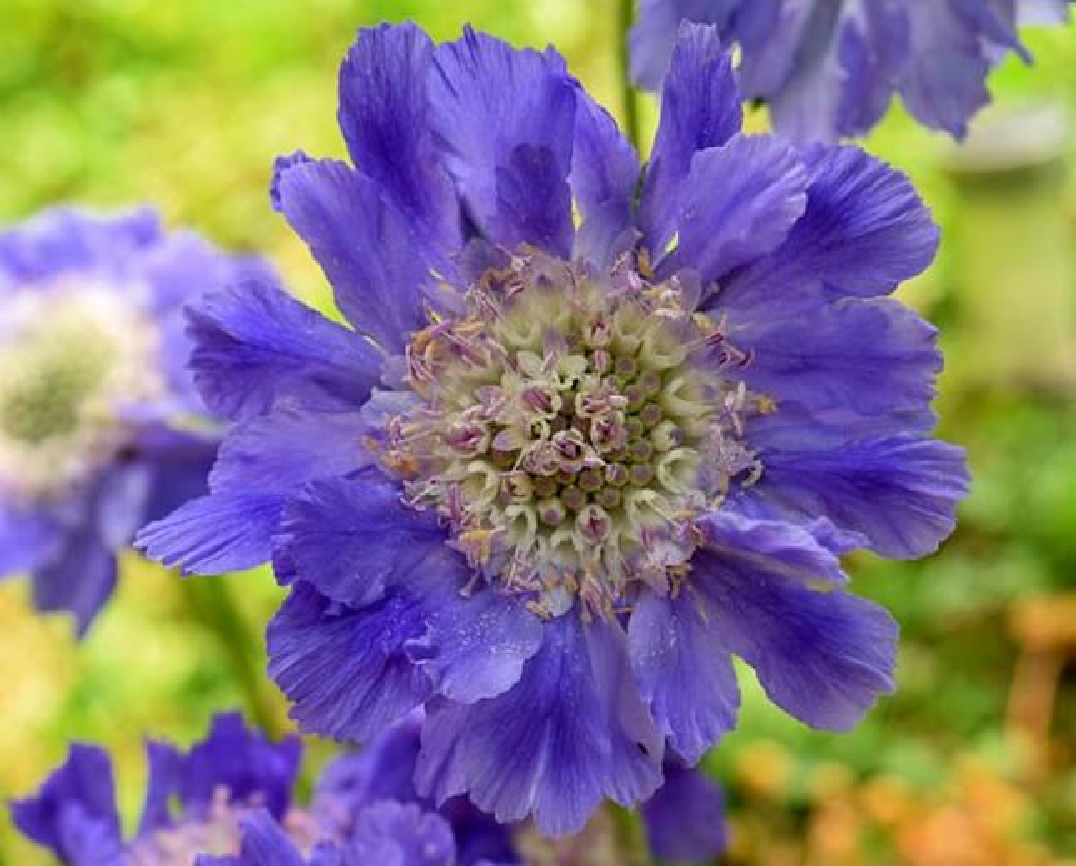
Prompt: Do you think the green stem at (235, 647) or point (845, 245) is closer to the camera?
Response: point (845, 245)

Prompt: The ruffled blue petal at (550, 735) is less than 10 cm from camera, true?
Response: no

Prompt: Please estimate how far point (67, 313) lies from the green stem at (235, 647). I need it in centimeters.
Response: 5.9 cm

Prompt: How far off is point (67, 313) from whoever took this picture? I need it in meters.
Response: 0.352 m

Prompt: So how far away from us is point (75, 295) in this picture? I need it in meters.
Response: 0.351 m

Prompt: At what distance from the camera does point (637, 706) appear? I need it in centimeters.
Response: 21.0 cm

